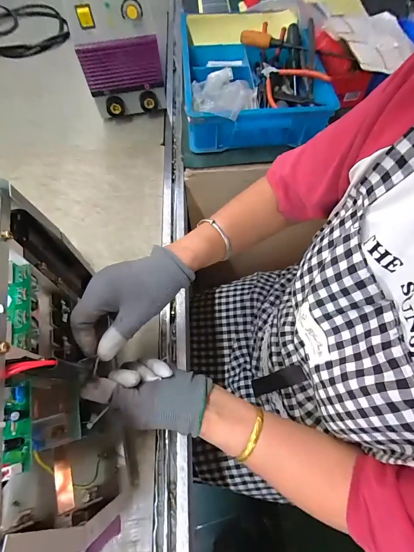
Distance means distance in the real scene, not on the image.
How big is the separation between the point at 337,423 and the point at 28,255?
34.6 cm

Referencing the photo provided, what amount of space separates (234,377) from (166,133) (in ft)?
1.769

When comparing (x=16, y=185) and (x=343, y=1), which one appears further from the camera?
(x=343, y=1)

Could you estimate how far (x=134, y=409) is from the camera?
0.302m

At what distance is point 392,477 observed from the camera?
0.841 feet

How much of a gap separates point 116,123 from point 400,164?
0.606 m

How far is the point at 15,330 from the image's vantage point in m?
0.245

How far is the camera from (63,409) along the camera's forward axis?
0.302 metres

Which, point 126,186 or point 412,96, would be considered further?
point 126,186

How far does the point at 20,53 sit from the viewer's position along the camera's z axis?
2.572 ft

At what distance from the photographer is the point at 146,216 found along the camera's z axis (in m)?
0.530

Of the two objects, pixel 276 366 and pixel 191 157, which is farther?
pixel 191 157

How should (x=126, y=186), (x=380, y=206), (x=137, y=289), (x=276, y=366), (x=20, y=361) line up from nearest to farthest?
(x=20, y=361), (x=380, y=206), (x=137, y=289), (x=276, y=366), (x=126, y=186)

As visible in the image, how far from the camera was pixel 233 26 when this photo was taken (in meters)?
0.683

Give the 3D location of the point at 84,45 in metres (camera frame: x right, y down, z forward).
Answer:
(-0.218, -0.413, 0.513)

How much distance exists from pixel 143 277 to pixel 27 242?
0.377 ft

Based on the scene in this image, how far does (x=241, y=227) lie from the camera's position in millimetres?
394

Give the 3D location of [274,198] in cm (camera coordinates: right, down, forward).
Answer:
(9.4, -10.7, 39.7)

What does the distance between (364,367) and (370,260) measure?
3.74 inches

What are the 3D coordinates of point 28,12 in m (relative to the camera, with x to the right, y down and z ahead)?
(-0.533, -0.788, 0.858)

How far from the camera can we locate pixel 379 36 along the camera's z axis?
2.134ft

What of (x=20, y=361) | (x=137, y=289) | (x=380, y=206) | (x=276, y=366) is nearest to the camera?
(x=20, y=361)

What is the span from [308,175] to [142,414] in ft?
1.073
